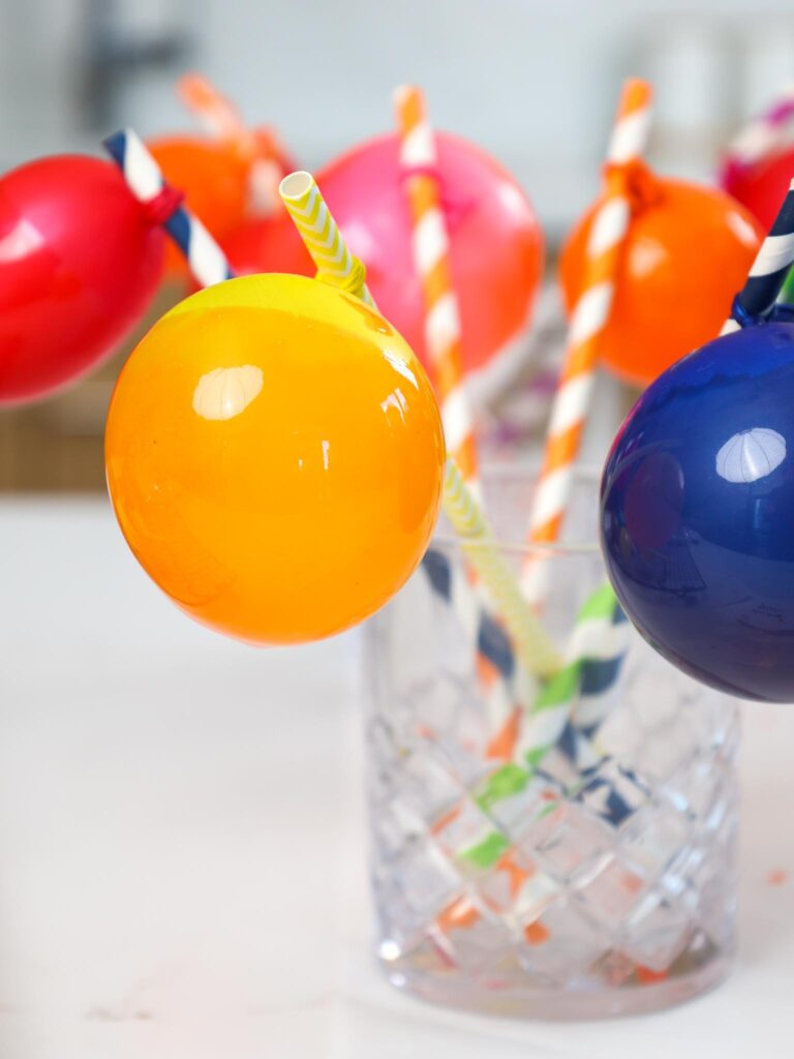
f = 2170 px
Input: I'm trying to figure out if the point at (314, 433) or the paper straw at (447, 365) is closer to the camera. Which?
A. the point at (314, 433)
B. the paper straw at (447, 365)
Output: A. the point at (314, 433)
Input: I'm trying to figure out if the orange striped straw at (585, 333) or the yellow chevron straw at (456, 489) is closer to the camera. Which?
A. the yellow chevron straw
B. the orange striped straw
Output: A. the yellow chevron straw
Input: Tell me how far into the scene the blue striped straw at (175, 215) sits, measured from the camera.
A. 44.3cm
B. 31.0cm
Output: A. 44.3cm
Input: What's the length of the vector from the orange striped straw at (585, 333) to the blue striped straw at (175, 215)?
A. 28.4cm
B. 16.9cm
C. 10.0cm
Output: C. 10.0cm
